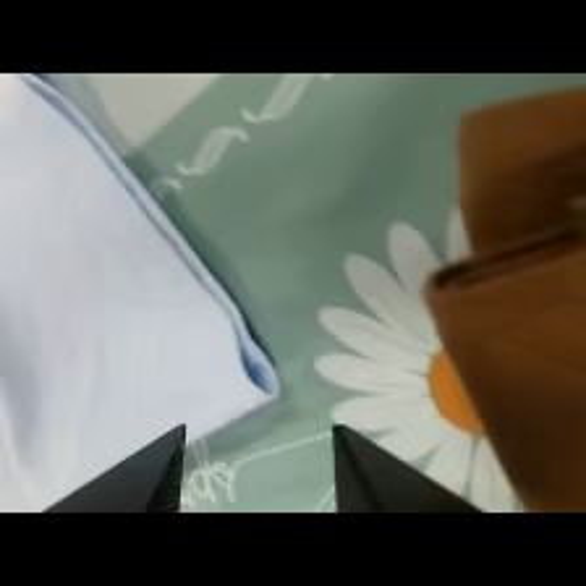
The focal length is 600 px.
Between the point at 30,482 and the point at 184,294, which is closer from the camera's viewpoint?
the point at 184,294

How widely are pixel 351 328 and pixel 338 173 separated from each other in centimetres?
5.9

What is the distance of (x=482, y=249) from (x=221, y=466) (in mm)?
172

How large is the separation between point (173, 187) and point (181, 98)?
0.117 feet

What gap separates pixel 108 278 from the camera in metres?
0.291

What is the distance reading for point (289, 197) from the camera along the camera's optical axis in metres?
0.223

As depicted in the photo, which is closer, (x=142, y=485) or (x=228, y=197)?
(x=142, y=485)

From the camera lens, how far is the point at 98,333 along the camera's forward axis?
0.311 metres

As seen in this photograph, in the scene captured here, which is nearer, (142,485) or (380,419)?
(142,485)

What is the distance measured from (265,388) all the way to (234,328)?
30 mm

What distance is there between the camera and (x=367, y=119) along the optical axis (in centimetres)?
19.7

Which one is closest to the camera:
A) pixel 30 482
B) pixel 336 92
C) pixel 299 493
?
pixel 336 92

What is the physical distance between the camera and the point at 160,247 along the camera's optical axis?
0.881 ft

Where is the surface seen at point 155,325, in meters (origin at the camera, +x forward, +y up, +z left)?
(0.288, 0.000, 0.047)

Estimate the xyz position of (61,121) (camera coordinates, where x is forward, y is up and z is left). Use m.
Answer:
(0.265, 0.090, 0.085)

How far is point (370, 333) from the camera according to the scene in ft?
0.751

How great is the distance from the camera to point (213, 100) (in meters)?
0.223

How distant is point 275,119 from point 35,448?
0.276m

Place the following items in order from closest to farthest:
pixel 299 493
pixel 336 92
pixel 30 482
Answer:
pixel 336 92 < pixel 299 493 < pixel 30 482

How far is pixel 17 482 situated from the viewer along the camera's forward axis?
41.4 centimetres

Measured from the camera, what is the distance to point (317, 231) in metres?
0.223

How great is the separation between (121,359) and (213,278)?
0.082 m

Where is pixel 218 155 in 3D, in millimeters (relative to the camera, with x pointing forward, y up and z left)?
(232, 66, 14)
